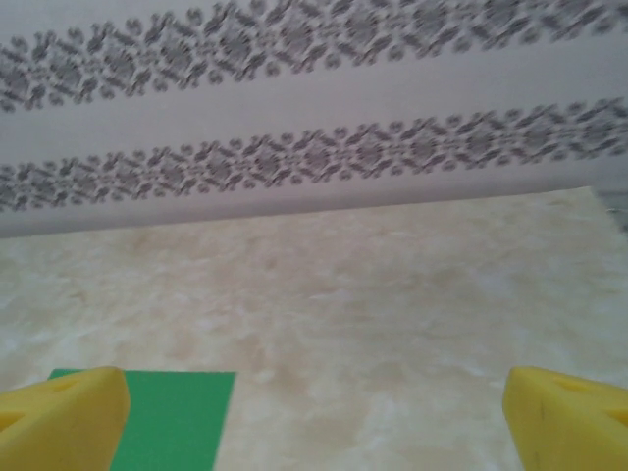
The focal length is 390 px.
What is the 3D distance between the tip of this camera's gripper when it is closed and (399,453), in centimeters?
22.9

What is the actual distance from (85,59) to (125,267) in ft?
0.725

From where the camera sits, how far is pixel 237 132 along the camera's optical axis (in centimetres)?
42.4

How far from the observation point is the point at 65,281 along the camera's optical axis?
1.450 ft

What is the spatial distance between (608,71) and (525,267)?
0.198 m

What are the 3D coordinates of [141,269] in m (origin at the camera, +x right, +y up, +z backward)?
(-0.197, -0.034, -0.440)

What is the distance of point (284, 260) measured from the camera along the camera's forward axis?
0.424m

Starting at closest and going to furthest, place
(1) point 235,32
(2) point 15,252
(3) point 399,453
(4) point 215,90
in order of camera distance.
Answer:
(3) point 399,453, (1) point 235,32, (4) point 215,90, (2) point 15,252

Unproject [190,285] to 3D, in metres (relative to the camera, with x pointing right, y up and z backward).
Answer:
(-0.133, -0.049, -0.414)

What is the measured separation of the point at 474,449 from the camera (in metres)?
0.274

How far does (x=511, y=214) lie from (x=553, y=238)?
5.1 cm

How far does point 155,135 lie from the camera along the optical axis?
16.89 inches

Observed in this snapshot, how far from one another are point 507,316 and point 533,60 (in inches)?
9.37

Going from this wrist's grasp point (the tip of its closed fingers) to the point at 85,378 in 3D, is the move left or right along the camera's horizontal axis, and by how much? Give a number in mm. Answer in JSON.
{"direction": "left", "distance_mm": 50}

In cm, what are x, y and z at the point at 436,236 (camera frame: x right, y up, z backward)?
(13.3, 0.3, -42.1)

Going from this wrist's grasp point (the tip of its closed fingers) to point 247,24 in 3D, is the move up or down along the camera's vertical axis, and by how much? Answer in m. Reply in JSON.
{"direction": "up", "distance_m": 0.230}

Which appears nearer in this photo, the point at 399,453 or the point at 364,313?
the point at 399,453

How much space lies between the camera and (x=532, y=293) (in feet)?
1.169

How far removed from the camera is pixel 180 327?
0.378 m

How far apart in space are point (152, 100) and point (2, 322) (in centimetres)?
28.7

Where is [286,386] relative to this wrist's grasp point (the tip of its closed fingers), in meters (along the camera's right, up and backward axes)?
(-0.024, -0.088, -0.230)

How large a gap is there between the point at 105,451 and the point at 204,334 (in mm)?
293

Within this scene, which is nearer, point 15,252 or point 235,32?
point 235,32

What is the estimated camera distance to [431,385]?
0.309m

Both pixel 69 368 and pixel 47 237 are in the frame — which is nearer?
pixel 69 368

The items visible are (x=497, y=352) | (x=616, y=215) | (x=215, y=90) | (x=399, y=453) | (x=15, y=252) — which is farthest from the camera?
(x=15, y=252)

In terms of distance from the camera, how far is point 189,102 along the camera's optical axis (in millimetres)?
401
